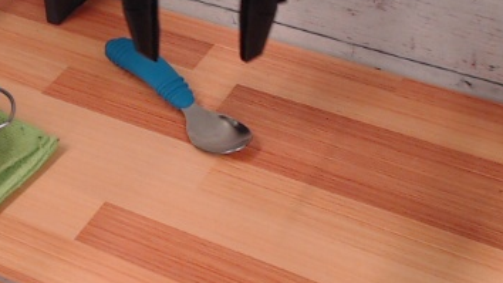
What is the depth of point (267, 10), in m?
0.436
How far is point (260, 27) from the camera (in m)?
0.444
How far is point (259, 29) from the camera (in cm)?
44.5
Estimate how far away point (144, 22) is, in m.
0.442
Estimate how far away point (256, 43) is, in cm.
45.3
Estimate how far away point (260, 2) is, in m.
0.432
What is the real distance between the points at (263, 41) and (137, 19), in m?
0.067
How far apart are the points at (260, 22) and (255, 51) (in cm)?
2.1
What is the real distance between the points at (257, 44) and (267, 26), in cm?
1.4
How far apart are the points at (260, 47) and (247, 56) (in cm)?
0.9
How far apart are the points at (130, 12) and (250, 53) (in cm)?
6.8
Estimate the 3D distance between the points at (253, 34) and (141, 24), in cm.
5.8
